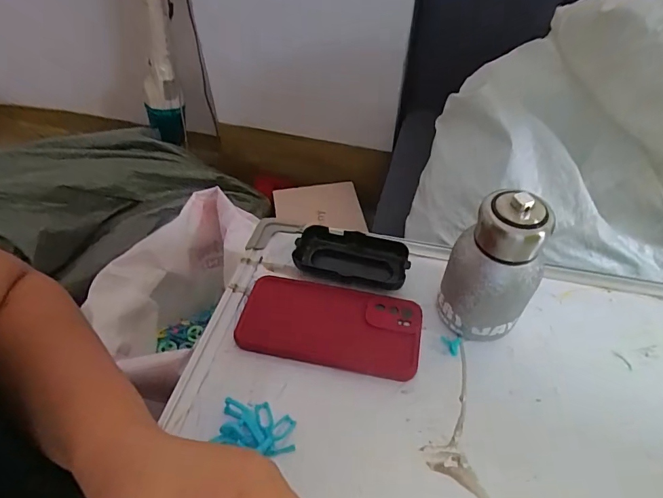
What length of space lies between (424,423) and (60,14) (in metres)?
1.351

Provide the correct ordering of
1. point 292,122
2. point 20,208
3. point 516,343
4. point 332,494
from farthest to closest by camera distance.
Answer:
1. point 292,122
2. point 20,208
3. point 516,343
4. point 332,494

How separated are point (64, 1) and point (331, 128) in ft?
2.405

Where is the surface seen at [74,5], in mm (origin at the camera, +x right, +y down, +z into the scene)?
(-645, -615, 1096)

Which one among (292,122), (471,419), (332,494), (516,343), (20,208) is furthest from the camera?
(292,122)

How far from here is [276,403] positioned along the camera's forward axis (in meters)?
0.329

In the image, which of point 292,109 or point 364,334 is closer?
point 364,334

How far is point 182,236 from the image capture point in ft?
2.181

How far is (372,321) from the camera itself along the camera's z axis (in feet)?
1.200

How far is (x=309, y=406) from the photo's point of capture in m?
0.328

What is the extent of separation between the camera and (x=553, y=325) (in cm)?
37.4

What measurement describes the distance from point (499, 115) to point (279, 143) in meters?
0.687

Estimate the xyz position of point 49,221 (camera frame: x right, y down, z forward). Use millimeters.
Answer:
(-665, -63, 1016)

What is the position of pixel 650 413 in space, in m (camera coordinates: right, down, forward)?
(0.261, 0.134, 0.321)

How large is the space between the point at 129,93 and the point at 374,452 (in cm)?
125.6

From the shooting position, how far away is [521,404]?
32.9 centimetres

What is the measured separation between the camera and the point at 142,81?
3.892 feet

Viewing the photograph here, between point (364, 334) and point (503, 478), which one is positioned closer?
point (503, 478)

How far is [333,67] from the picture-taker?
0.899 m

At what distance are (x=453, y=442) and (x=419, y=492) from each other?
0.045 m

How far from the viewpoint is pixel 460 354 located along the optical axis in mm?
356

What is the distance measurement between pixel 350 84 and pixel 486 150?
465 millimetres

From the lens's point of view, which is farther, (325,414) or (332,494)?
(325,414)
